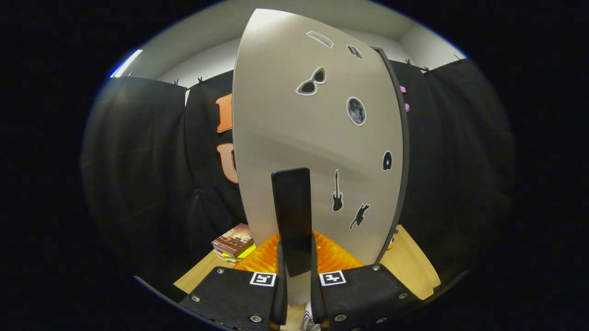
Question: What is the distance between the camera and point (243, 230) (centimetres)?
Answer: Maybe 26.5 centimetres.

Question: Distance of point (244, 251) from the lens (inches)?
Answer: About 8.6 inches from the camera.

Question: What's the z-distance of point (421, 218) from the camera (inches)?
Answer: 12.6 inches from the camera.

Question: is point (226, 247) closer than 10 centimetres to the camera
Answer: No

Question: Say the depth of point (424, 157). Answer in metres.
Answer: Somewhere near 0.290 metres.

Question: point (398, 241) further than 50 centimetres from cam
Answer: No

